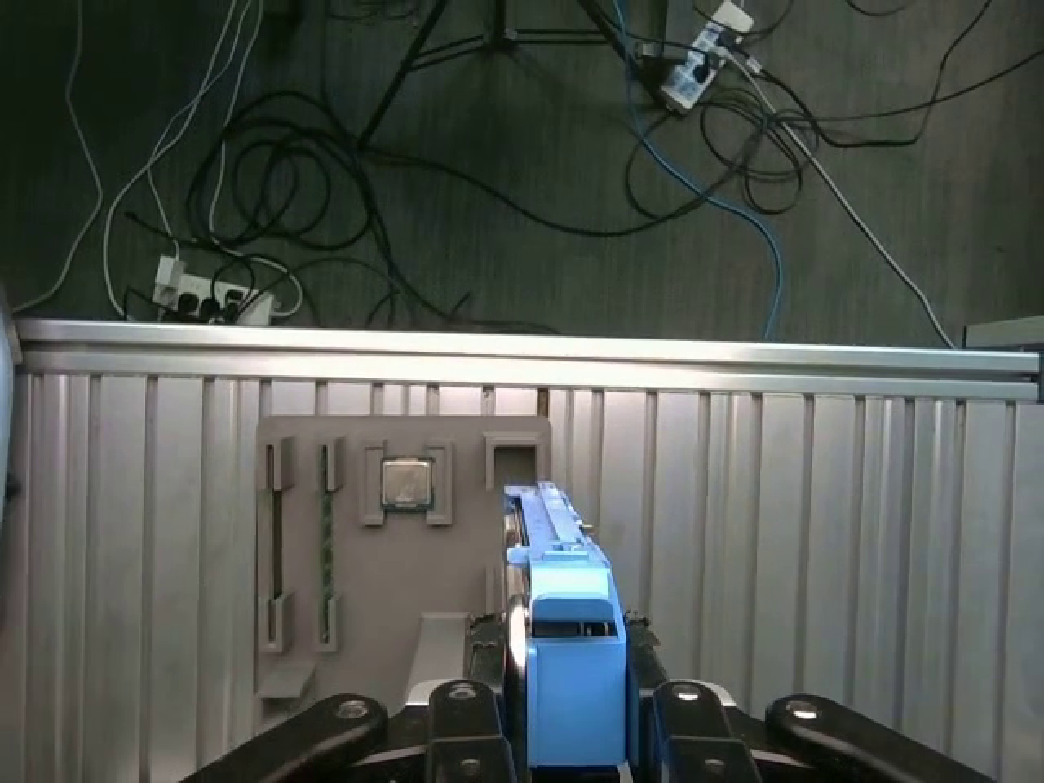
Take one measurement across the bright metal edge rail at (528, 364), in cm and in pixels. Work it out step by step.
Physical size ≈ 3.5 cm
Endpoints: (528, 385), (529, 336)
Apparent size = √((529 - 528)² + (385 - 336)²) = 49 px
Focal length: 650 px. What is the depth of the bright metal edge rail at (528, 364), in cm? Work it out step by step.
Depth = focal length · physical size / apparent size = 650 · 3.5 / 49 = 46.4 cm
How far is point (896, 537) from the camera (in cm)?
48.0
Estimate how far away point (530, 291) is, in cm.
128.8
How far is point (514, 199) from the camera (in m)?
1.284
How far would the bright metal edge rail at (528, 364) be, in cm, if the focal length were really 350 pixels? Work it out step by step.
Depth = focal length · physical size / apparent size = 350 · 3.5 / 49 = 25.0 cm
